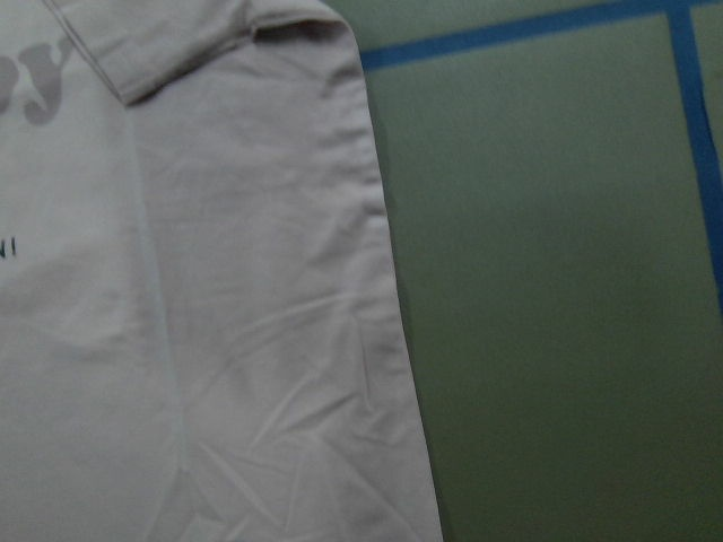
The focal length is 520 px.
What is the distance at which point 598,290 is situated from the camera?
0.739 ft

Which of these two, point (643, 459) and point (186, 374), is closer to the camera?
point (643, 459)

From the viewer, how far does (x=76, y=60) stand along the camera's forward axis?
0.875 feet

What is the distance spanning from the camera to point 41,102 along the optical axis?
0.269m

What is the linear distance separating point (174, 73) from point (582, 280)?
0.215 metres

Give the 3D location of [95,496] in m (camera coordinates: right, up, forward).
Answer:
(-0.129, -0.110, 0.251)

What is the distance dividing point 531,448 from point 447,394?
0.042m

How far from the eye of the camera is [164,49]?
0.258m

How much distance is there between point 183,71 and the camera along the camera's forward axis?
0.842 ft

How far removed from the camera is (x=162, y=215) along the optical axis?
256mm

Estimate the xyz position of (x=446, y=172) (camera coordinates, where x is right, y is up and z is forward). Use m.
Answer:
(0.038, 0.044, 0.238)

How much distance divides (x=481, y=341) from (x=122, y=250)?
7.00 inches

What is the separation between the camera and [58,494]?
0.254 m

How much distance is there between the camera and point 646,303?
22.2 cm

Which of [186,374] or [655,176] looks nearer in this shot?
[655,176]

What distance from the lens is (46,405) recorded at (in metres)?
0.258

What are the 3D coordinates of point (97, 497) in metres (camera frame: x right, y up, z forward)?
(-0.128, -0.110, 0.251)

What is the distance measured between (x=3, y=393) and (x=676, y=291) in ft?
1.050

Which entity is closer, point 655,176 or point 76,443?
point 655,176

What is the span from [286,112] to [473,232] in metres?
0.105

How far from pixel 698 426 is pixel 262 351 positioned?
19.1 cm
